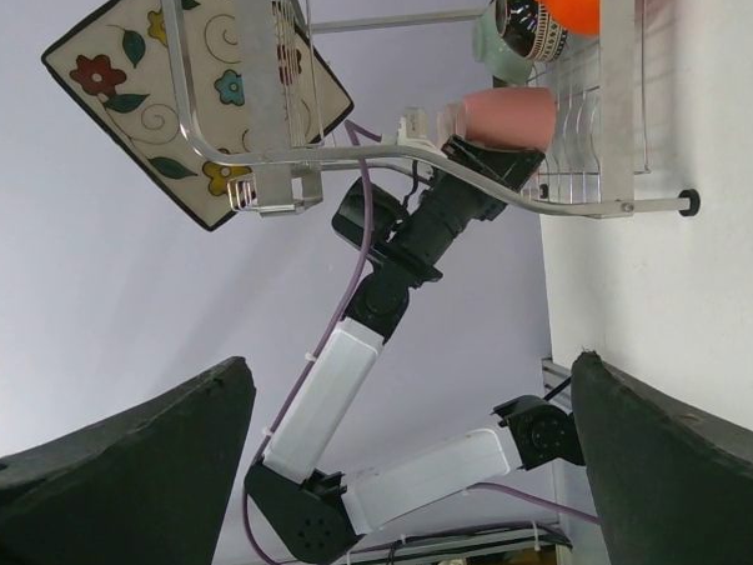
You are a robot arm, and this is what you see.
required lateral move for the dish rack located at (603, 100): Right.
remaining fingertip advance to the dish rack: 329 mm.
